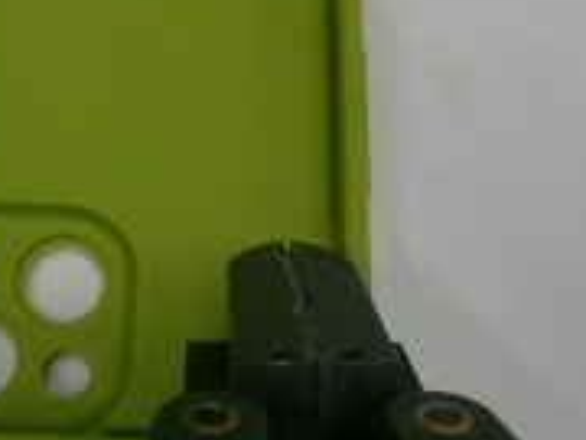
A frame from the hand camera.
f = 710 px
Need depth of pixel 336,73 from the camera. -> 0.133 m
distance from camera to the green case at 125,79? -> 0.117 m
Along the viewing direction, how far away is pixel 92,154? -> 0.111 m
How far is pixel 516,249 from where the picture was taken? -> 0.131 m
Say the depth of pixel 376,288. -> 0.123 m
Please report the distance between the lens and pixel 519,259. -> 0.130 m
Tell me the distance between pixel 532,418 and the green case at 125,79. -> 0.089 m
